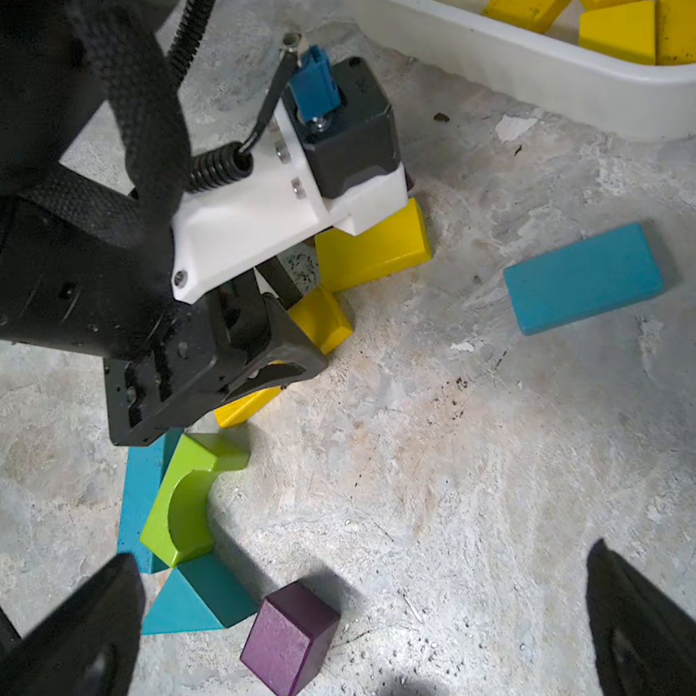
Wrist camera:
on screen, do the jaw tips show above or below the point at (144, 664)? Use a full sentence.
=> The jaw tips appear above the point at (144, 664) in the image.
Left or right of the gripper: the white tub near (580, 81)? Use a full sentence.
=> To center on the white tub near (580, 81), the arm must translate right.
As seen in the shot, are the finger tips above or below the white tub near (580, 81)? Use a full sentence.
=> In the shot, the finger tips are below the white tub near (580, 81).
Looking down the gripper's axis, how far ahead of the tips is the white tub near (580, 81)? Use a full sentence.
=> Counting only the direction the gripper points, the white tub near (580, 81) is ahead of the jaw tips by 14.5cm.
